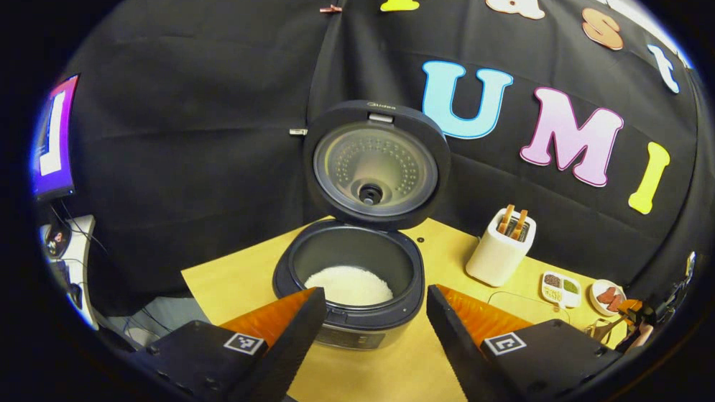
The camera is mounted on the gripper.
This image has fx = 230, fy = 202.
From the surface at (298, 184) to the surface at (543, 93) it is 111 centimeters.
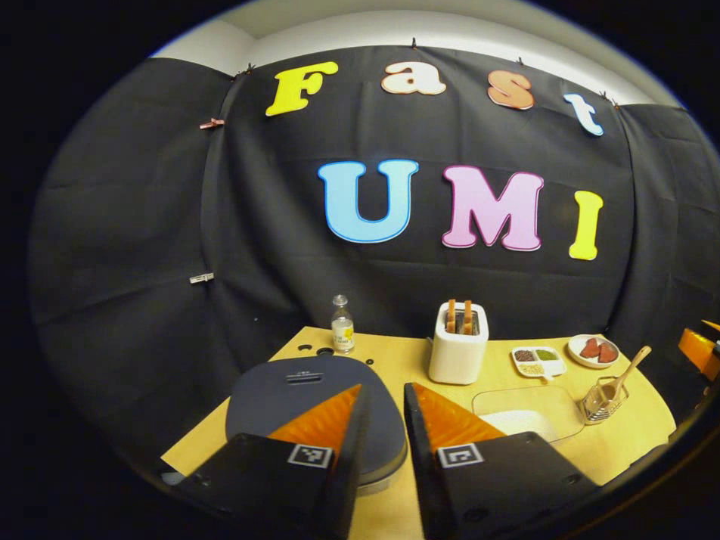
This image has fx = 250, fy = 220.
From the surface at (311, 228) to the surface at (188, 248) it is 49 centimeters.
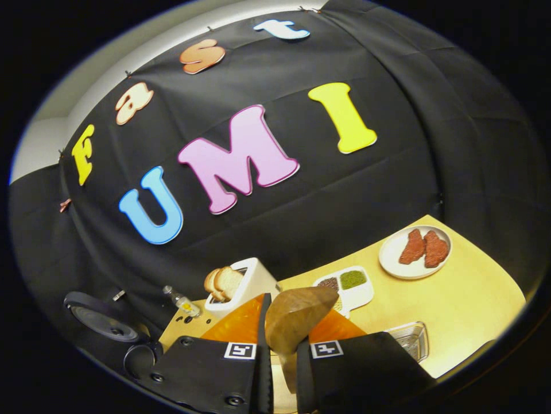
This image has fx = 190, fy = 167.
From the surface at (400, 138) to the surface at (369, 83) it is 29 centimeters.
